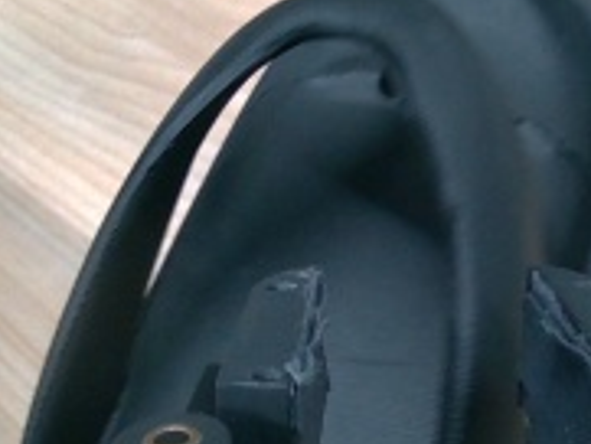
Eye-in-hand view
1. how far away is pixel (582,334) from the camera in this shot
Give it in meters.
Approx. 0.08 m
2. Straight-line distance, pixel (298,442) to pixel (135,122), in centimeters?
Approx. 20 cm
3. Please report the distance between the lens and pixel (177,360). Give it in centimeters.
Approx. 15 cm
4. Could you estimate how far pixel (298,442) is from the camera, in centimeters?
Approx. 7 cm
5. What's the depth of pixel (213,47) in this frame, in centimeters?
Approx. 26 cm
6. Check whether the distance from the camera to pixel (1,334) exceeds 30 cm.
No
